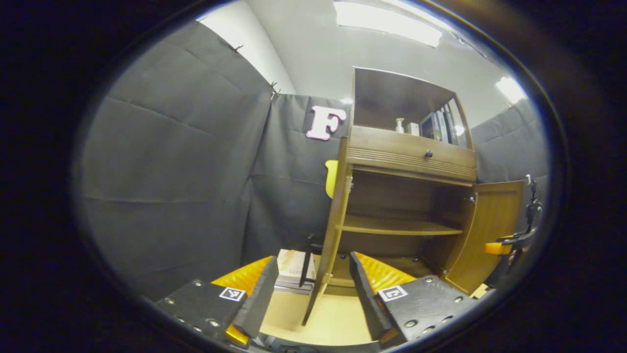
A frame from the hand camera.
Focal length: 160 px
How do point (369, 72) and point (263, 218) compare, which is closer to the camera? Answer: Point (369, 72)
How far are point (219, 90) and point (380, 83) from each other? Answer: 893 millimetres
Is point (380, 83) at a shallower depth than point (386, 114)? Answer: Yep
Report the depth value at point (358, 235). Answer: 816 millimetres
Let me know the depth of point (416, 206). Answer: 763 millimetres
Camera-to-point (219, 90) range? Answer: 629 millimetres
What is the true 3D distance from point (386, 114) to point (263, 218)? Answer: 1160 millimetres
